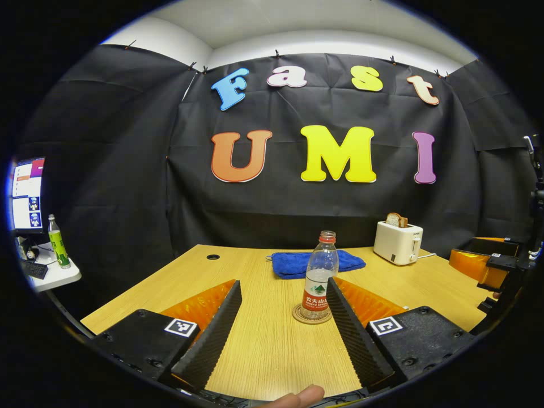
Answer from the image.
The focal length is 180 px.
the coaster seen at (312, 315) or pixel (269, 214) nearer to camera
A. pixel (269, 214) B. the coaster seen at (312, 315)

B. the coaster seen at (312, 315)

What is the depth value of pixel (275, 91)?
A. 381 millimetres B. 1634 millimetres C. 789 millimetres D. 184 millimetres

C. 789 millimetres

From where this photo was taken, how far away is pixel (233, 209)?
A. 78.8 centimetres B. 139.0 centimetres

A. 78.8 centimetres

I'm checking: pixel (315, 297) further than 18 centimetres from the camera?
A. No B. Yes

B. Yes

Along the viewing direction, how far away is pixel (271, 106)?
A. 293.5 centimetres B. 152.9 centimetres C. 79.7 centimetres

C. 79.7 centimetres

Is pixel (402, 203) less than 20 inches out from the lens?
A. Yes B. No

B. No

